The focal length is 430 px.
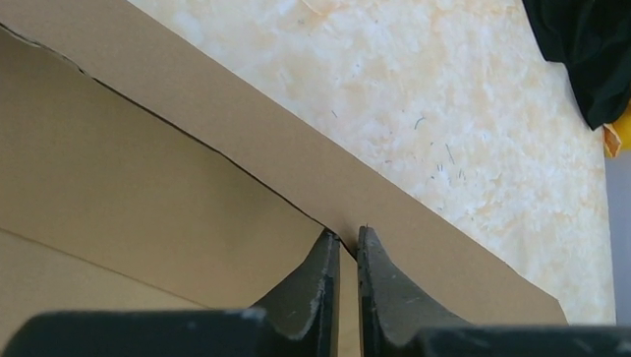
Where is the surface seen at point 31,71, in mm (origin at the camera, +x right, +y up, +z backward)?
(-164, 62, -259)

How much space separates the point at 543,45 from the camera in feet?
1.852

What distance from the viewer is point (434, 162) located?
17.36 inches

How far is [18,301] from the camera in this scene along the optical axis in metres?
0.251

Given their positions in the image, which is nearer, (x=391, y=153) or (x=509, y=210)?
(x=391, y=153)

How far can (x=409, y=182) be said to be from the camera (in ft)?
1.375

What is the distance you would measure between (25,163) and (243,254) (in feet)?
0.470

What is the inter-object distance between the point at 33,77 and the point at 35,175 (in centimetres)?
5.7

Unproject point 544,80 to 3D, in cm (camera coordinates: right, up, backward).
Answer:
(31.8, 13.7, -56.7)

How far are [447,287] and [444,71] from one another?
33.7 centimetres

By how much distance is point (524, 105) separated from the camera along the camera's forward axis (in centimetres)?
53.7

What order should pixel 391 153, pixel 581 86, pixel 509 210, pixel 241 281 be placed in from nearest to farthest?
1. pixel 241 281
2. pixel 391 153
3. pixel 509 210
4. pixel 581 86

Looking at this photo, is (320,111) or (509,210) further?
(509,210)

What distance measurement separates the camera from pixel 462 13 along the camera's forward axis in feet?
1.585

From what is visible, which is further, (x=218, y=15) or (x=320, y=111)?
(x=320, y=111)

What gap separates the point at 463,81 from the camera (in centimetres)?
47.6

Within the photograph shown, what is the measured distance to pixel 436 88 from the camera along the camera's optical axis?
0.451m

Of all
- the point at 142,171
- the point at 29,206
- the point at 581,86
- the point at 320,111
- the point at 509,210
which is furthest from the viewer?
the point at 581,86

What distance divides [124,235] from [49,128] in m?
0.077

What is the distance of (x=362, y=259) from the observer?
113 mm

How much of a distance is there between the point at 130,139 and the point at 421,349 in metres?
0.283

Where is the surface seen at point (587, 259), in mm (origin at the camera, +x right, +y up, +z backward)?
(404, -120, -596)

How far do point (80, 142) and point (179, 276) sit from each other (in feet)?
0.345
